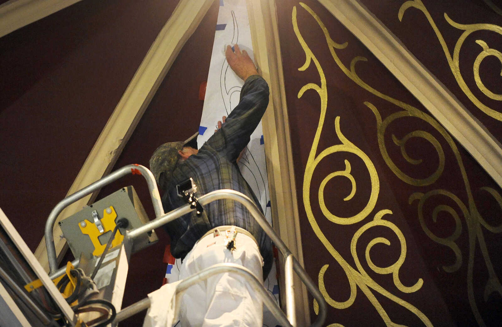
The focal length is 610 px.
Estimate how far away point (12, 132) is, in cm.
245.2
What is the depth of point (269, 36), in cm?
271.5
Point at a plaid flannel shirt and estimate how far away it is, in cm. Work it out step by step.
Location: (220, 177)
Endpoints: (182, 257), (255, 75)
Apparent span = sqrt((255 - 182)**2 + (257 - 75)**2) = 196 px
Real span ~ 76.4 cm
Distance from the camera = focal length * real span / apparent span = 610 * 76.4 / 196 = 237.8 cm
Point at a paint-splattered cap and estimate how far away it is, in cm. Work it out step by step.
Location: (168, 159)
Endpoints: (155, 180), (197, 131)
Apparent span = sqrt((197 - 155)**2 + (180 - 131)**2) = 65 px
Real span ~ 26.4 cm
Distance from the camera = focal length * real span / apparent span = 610 * 26.4 / 65 = 247.8 cm
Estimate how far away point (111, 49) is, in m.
2.649
